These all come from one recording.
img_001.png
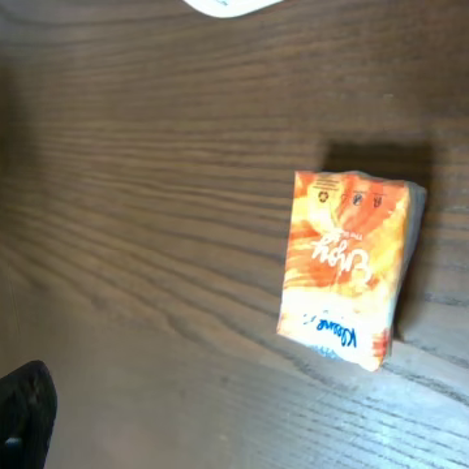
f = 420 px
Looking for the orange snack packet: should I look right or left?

Right

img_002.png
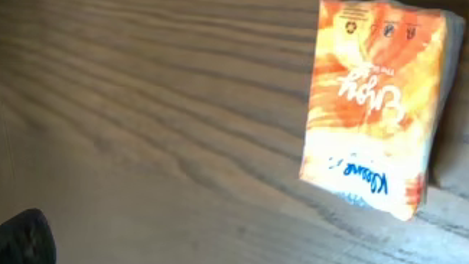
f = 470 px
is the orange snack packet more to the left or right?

Right

